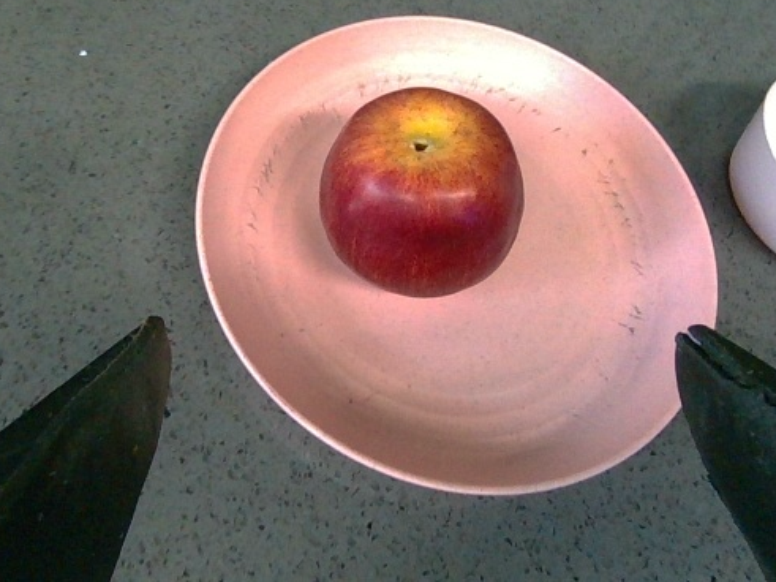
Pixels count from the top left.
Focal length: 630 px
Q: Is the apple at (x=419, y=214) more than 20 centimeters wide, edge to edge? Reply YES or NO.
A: NO
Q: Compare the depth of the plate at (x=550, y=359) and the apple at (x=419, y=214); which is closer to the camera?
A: apple
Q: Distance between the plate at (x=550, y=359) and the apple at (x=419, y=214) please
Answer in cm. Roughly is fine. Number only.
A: 10
